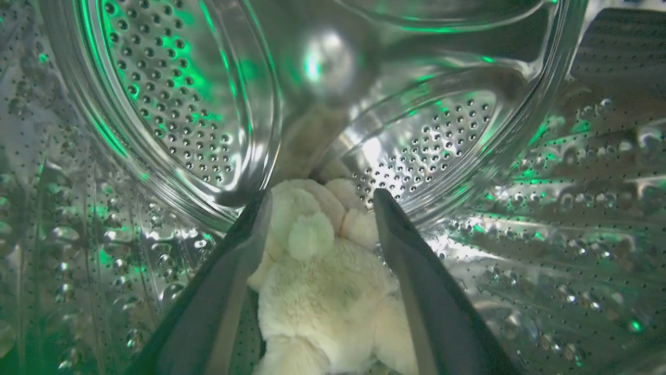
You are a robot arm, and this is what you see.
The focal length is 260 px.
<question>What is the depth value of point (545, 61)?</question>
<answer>27.3 cm.</answer>
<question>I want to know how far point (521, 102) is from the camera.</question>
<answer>29.5 cm.</answer>
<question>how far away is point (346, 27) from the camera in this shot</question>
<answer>24.8 cm.</answer>
